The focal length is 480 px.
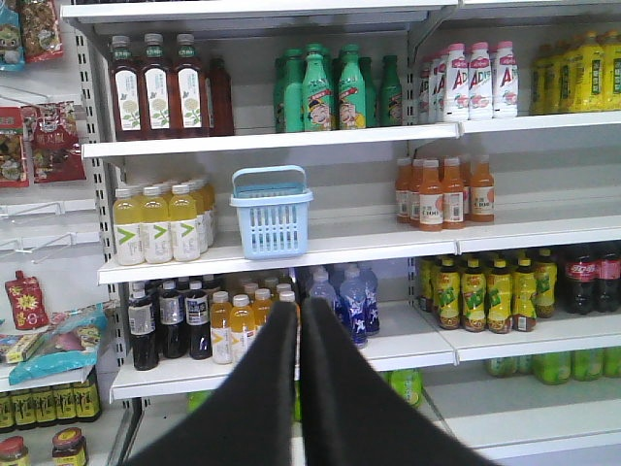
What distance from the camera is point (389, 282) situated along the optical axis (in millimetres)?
1597

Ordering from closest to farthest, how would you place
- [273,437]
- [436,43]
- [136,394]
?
[273,437]
[136,394]
[436,43]

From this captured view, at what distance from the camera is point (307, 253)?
1.180m

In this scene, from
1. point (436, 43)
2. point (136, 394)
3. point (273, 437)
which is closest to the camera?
point (273, 437)

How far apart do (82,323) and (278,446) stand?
1.435 m

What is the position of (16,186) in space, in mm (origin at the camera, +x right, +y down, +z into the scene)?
(-791, -79, 1349)

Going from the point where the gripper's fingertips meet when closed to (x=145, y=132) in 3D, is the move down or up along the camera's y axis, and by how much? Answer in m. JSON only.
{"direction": "up", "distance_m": 0.224}

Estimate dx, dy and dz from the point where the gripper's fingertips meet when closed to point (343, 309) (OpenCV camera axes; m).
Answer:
(0.120, 0.228, 1.189)

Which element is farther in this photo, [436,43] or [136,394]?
[436,43]

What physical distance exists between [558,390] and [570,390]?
0.112 ft

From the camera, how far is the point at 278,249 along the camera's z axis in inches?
44.77

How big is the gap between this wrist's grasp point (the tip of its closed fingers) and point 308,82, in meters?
1.078

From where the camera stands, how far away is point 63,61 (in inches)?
53.47

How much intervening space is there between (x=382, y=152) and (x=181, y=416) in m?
1.026

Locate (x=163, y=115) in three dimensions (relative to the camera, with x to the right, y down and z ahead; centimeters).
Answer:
(-31.3, -23.1, 111.1)

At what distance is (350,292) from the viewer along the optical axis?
1292 mm

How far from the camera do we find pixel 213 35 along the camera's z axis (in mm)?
1304

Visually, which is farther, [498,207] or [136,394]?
[498,207]

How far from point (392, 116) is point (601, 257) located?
742 mm

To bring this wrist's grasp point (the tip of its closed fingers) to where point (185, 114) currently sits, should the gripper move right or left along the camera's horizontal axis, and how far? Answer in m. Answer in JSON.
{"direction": "left", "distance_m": 0.267}

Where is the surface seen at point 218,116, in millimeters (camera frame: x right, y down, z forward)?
(-227, -277, 1357)

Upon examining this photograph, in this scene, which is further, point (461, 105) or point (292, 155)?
point (292, 155)

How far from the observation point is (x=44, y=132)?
52.27 inches

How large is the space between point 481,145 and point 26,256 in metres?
1.437

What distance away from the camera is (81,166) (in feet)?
4.453

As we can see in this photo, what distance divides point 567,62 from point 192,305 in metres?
1.218

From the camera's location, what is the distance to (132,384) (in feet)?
3.913
